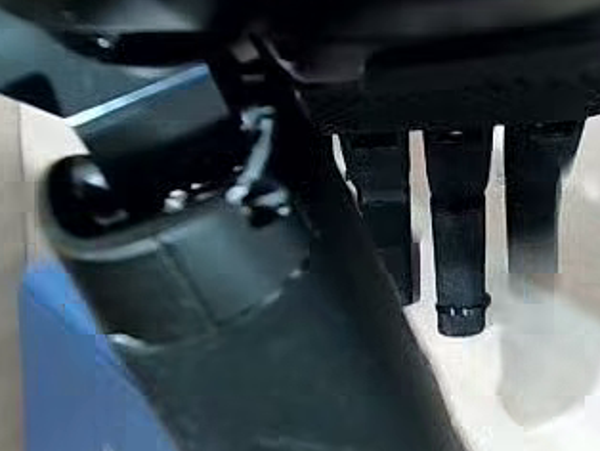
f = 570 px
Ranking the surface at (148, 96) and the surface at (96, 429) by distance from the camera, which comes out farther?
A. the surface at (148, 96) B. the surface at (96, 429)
B. the surface at (96, 429)
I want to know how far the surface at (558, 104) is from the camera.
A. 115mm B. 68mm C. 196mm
B. 68mm
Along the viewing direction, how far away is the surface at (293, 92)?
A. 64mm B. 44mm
A. 64mm
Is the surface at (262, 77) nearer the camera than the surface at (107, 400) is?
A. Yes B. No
A. Yes
